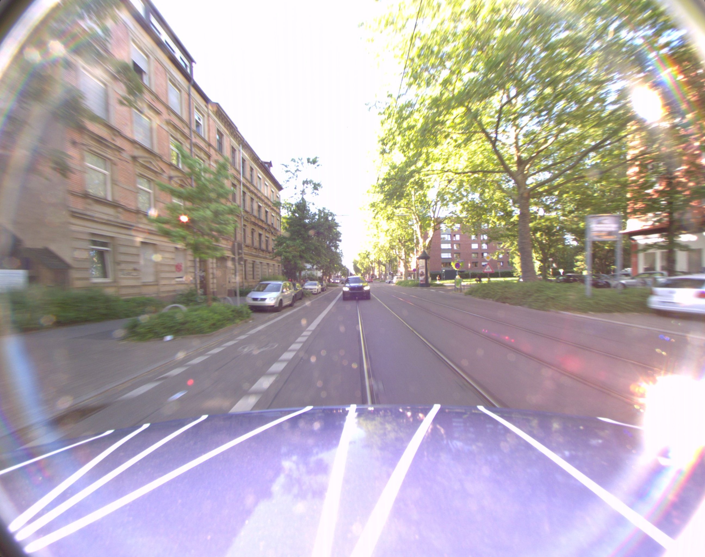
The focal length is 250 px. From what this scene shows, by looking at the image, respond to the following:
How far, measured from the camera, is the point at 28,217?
9314 millimetres

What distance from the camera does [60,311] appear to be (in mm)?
7731

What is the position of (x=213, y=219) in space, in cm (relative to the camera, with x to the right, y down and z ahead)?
(-483, -211, 849)

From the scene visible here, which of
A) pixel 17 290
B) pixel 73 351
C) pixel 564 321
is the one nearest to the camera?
pixel 73 351

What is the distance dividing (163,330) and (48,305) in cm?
395

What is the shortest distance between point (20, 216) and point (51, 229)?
48.3 inches

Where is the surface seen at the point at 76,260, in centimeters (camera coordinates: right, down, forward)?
(-1078, -79, 963)

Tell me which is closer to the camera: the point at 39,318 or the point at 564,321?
the point at 39,318

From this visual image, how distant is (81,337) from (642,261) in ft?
109

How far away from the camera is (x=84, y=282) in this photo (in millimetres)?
9869

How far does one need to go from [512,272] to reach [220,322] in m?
81.3

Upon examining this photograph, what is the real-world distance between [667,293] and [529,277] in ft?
22.7

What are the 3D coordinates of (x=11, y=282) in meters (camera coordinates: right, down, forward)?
(-10.72, 0.05, 7.76)

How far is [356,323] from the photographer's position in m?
9.06

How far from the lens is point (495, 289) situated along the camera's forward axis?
51.5 feet

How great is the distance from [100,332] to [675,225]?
2698 cm

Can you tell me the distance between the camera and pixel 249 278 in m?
25.3

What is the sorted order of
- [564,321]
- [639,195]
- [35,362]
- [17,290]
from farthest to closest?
[639,195] → [564,321] → [17,290] → [35,362]

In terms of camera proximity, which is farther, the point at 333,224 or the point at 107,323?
the point at 333,224

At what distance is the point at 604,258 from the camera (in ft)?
152

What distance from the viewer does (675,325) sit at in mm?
7610

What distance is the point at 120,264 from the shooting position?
1145 centimetres

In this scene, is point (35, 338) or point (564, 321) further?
point (564, 321)
